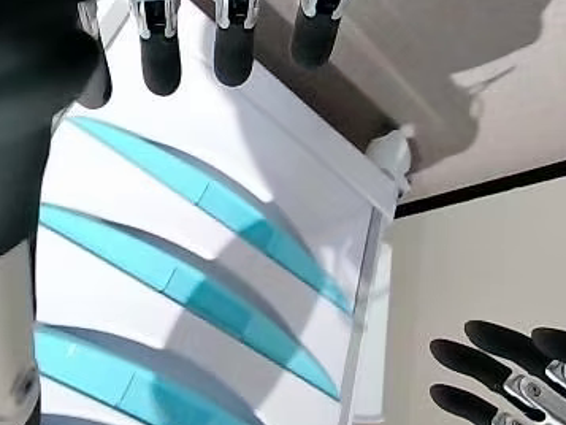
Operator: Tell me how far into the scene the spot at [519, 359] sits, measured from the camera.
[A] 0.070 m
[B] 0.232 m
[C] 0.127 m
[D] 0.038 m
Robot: [B]
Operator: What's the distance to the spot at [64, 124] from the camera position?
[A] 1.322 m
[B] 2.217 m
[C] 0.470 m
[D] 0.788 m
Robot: [C]
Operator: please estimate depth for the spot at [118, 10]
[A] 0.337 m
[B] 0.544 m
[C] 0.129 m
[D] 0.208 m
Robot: [B]
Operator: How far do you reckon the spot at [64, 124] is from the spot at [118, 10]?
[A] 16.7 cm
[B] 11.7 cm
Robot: [A]
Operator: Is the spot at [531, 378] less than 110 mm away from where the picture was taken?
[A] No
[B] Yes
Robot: [A]
